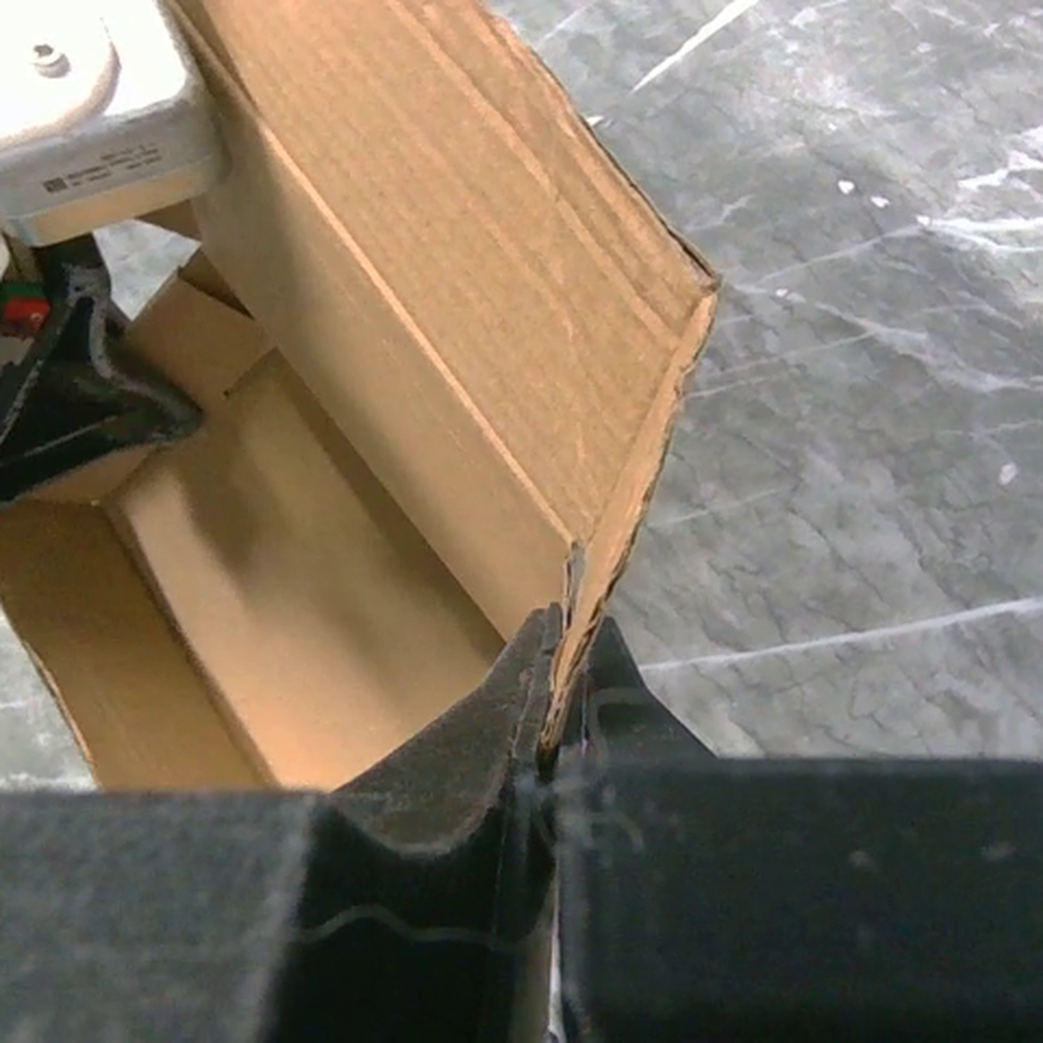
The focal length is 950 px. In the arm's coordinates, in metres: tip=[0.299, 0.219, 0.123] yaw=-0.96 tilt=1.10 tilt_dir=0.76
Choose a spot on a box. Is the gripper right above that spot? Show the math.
Box: at (424, 327)
Spot straight below the gripper: (707, 668)
Gap right in the image: about -0.019 m
Gap up in the image: about 0.046 m
Image right, in the arm's axes = (cos(yaw), sin(yaw)) = (cos(-0.96), sin(-0.96)) = (0.574, -0.819)
Image up, in the arm's axes = (-sin(yaw), cos(yaw)) = (0.819, 0.574)
Move = gap right * image right + gap up * image up = -0.019 * (0.574, -0.819) + 0.046 * (0.819, 0.574) = (0.027, 0.042) m
Goal = tip + move = (0.299, 0.219) + (0.027, 0.042) = (0.326, 0.261) m
Distance to move = sqrt(0.027^2 + 0.042^2) = 0.050 m
Lined up (within 0.02 m)? 0.050 >= 0.02, so no
